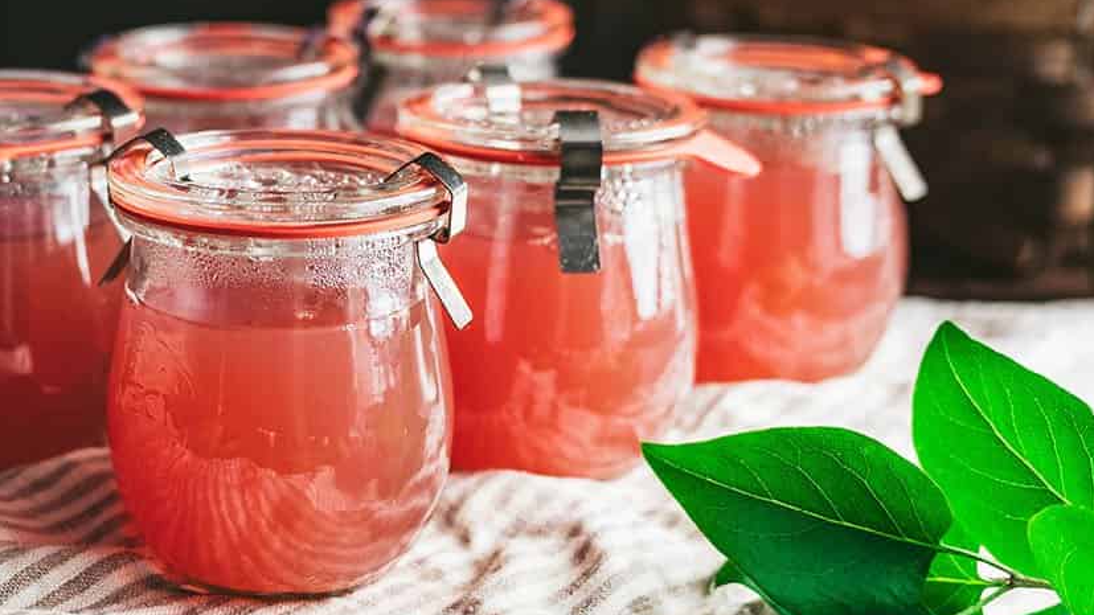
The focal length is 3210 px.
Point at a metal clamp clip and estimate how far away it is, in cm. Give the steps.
Pixel: (442, 234)
Opposite edges: (427, 150), (459, 332)
Size in the image = √((459 - 427)² + (332 - 150)²) = 185 px
True size ≈ 4.0 cm
Depth = focal length · true size / size in the image = 3210 · 4.0 / 185 = 69.4 cm
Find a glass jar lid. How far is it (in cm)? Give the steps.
Pixel: (285, 183)
Opposite edges: (106, 175), (463, 191)
Size in the image = √((463 - 106)² + (191 - 175)²) = 357 px
True size ≈ 7.7 cm
Depth = focal length · true size / size in the image = 3210 · 7.7 / 357 = 69.2 cm
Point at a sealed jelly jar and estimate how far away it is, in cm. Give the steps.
Pixel: (281, 352)
Opposite edges: (277, 594), (285, 134)
Size in the image = √((285 - 277)² + (594 - 134)²) = 460 px
True size ≈ 9.9 cm
Depth = focal length · true size / size in the image = 3210 · 9.9 / 460 = 69.1 cm
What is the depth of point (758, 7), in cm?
95.6
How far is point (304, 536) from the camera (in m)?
0.694
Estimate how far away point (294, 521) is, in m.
0.691
